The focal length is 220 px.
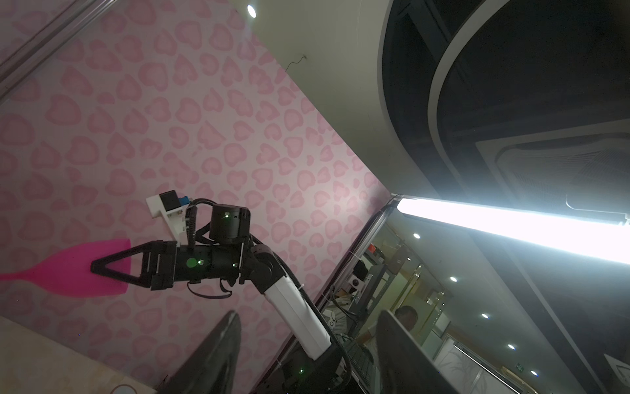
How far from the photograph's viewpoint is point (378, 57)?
5.924ft

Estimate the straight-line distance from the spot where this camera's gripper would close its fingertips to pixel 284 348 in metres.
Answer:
0.841

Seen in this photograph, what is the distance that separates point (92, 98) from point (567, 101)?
2.317 m

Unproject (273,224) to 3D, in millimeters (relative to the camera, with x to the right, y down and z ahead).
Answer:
(-116, 88, 769)

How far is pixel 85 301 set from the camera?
601mm

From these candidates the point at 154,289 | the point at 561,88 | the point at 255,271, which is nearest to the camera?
the point at 154,289

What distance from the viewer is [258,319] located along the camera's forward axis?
0.772 meters

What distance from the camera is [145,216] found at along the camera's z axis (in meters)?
0.638

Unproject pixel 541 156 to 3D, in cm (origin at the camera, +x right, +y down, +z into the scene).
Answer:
(168.6, -27.2, 157.6)

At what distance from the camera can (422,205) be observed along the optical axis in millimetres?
723

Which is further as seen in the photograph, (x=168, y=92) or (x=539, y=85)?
(x=539, y=85)

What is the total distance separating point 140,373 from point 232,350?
859 millimetres

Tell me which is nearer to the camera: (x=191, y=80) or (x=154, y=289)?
(x=154, y=289)

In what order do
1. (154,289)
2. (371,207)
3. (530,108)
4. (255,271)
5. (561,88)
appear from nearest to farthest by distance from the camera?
1. (154,289)
2. (255,271)
3. (371,207)
4. (561,88)
5. (530,108)

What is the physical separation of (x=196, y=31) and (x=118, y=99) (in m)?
0.280

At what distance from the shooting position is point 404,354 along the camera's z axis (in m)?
0.068

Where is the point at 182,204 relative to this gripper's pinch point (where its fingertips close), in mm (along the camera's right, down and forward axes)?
(-217, -38, 293)

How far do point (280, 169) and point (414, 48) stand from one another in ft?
6.726

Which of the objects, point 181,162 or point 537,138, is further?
point 537,138

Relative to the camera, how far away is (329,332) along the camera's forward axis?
1.428ft

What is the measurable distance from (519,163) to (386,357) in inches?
92.36

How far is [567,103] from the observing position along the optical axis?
1354 mm

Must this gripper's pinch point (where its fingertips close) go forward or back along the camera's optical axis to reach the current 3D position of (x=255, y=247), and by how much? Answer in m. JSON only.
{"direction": "forward", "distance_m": 0.337}

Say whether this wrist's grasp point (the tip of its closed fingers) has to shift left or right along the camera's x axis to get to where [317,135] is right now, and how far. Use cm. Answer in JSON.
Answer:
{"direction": "right", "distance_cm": 4.0}

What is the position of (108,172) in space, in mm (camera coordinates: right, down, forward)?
(-538, -63, 599)

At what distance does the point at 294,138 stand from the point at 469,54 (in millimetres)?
1685

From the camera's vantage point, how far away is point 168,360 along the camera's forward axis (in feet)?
2.237
